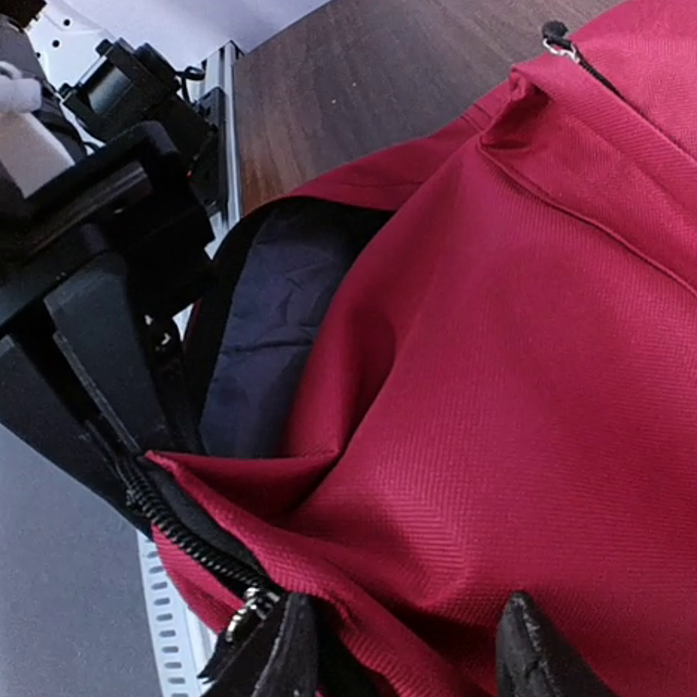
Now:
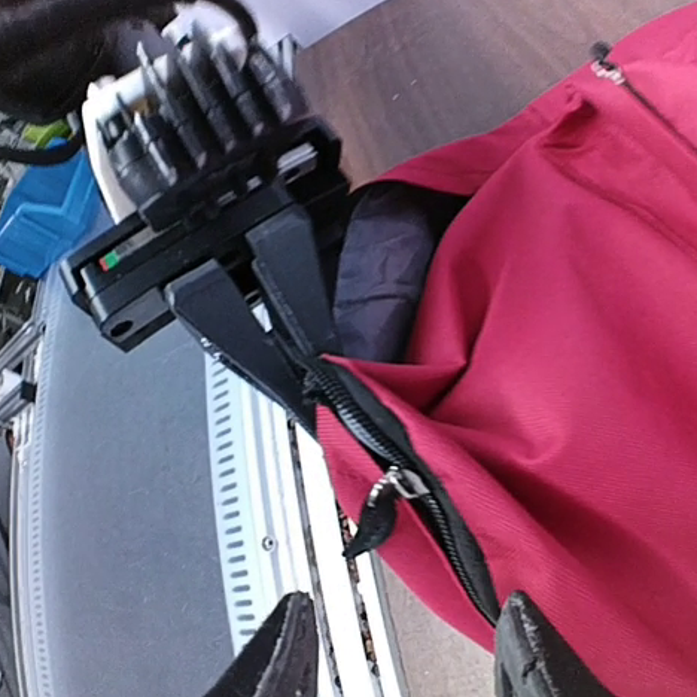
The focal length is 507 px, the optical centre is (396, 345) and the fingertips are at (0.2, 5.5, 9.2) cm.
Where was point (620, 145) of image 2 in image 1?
[578, 140]
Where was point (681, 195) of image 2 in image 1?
[658, 202]
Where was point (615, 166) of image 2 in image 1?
[573, 167]
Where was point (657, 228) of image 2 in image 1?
[627, 247]
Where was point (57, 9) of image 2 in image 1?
out of view
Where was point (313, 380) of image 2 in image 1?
[135, 490]
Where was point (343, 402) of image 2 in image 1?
[165, 523]
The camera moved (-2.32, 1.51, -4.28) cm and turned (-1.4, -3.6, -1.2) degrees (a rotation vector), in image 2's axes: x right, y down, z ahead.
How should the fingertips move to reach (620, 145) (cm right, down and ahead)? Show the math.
Match in image 1: (578, 140)
Lens distortion: too large to triangulate
Depth by eye ≈ 20.5 cm
Right of the camera ≈ 10.3 cm
Down from the camera ≈ -9.2 cm
Offset = (right, down, depth) - fingertips = (10.3, -9.2, 20.5) - (0.2, 5.5, 9.2) = (10.1, -14.7, 11.3) cm
Between the fingers? no
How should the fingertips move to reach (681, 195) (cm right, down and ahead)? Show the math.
Match in image 1: (658, 202)
Lens distortion: too large to triangulate
Depth by eye ≈ 18.3 cm
Right of the camera ≈ 12.0 cm
Down from the camera ≈ -6.3 cm
Offset = (right, down, depth) - fingertips = (12.0, -6.3, 18.3) - (0.2, 5.5, 9.2) = (11.8, -11.8, 9.1) cm
Between the fingers? no
